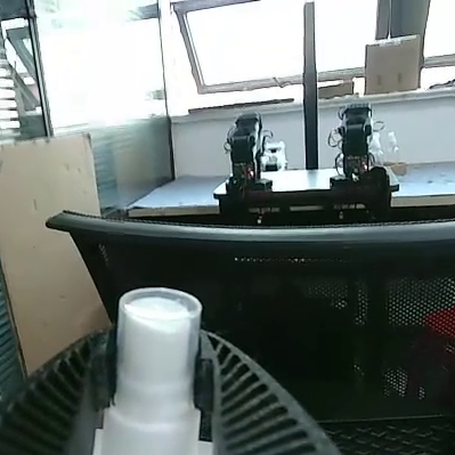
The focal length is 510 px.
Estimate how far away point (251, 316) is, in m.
0.604
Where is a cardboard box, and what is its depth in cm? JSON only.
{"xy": [395, 57], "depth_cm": 210.7}
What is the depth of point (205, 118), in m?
2.341
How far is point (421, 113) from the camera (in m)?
2.131
